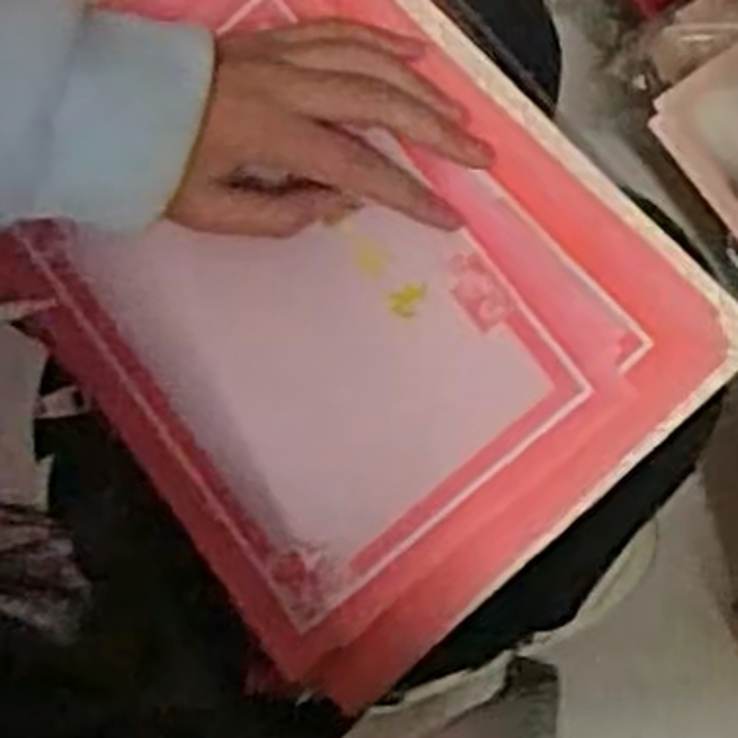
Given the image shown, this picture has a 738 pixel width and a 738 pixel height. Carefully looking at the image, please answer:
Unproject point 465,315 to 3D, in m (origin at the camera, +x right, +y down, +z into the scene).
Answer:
(0.037, -0.021, 0.527)

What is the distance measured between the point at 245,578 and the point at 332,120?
0.179 metres

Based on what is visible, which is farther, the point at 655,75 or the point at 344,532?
the point at 655,75

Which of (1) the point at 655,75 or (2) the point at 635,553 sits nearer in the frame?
(1) the point at 655,75

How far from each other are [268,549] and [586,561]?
168 millimetres

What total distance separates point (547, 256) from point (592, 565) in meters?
0.178

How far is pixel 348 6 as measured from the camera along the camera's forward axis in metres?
0.550

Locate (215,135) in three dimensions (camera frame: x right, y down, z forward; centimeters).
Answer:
(-5.6, -8.7, 51.5)

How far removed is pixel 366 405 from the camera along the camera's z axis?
1.762ft

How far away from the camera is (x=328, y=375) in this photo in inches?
21.26

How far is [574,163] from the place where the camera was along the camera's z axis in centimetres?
52.7

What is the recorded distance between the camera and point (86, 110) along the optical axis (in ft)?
1.640

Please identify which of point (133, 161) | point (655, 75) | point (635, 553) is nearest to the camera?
point (133, 161)

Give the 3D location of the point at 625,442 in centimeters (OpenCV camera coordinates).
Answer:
(9.6, 2.7, 50.4)

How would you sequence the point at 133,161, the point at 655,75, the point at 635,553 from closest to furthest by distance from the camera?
the point at 133,161, the point at 655,75, the point at 635,553

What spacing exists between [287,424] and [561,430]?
10.8cm

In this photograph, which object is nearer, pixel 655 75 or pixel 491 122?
pixel 491 122

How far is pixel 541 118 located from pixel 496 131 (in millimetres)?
20

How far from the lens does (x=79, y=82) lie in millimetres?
494

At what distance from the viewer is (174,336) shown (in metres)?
0.549

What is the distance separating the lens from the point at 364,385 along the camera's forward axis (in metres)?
0.538

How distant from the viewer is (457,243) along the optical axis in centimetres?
52.9
